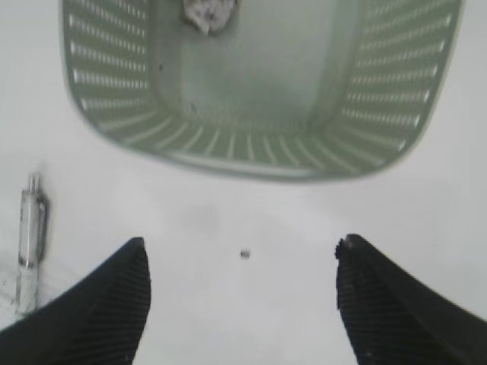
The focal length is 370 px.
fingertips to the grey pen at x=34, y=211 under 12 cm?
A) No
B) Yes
A

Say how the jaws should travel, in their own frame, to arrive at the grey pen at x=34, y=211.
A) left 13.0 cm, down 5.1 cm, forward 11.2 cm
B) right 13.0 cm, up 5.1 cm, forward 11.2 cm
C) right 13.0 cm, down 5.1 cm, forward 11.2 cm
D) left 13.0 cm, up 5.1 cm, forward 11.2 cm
A

